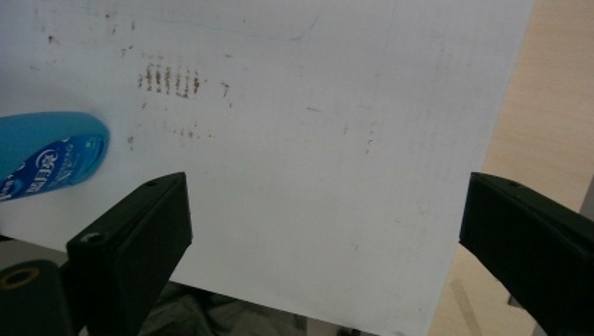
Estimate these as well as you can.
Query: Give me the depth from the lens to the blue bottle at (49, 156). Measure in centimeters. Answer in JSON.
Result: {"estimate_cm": 28.2}
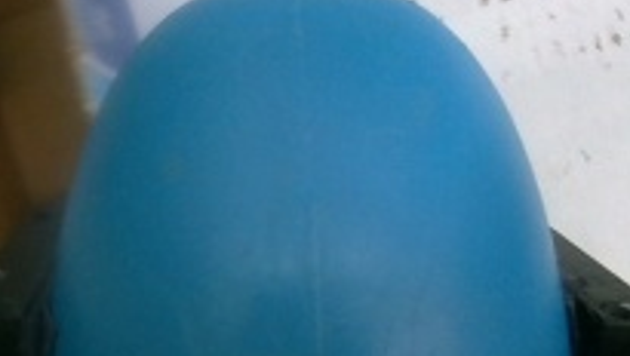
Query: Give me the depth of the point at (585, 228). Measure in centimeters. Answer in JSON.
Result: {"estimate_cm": 43.4}
